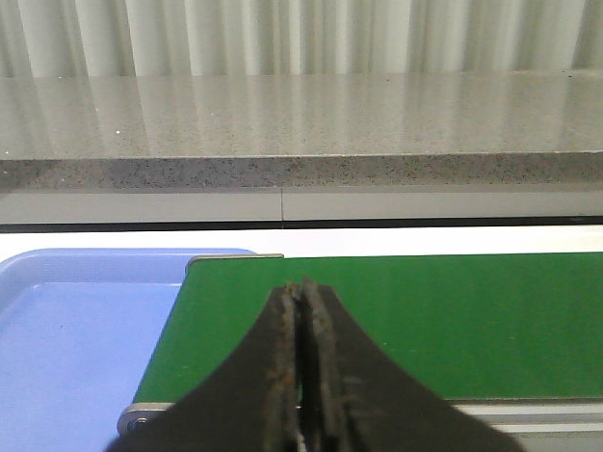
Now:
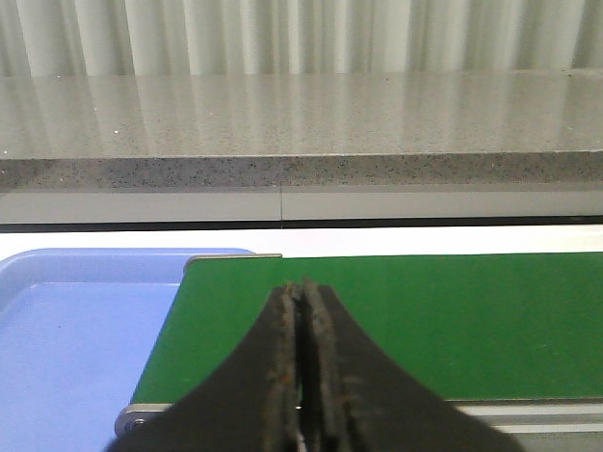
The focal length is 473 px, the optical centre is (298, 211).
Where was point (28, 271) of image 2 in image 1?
[29, 271]
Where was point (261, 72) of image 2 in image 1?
[262, 73]
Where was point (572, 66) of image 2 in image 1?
[573, 68]
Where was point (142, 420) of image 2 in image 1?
[144, 419]
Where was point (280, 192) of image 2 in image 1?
[281, 192]
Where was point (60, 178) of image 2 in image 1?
[61, 179]
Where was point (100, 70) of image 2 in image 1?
[101, 71]
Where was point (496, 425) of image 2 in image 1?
[496, 425]
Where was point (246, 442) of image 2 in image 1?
on the gripper
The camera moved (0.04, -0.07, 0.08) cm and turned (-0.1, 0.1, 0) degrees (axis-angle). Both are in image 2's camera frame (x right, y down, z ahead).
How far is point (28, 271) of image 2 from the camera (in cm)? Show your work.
In image 1: (29, 271)
Lens distortion: small
Without the rotation = (29, 271) rotated by (0.1, -0.1, 0) degrees = (28, 270)
Parallax in y = 270 - 271 = -1 px, too small to triangulate
Estimated depth ~ 45.4 cm
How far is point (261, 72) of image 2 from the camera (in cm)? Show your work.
In image 1: (262, 73)
Lens distortion: small
Without the rotation = (262, 73) rotated by (0.1, -0.1, 0) degrees = (261, 72)
Parallax in x = 261 - 261 = 0 px, too small to triangulate
Estimated depth ~ 98.1 cm
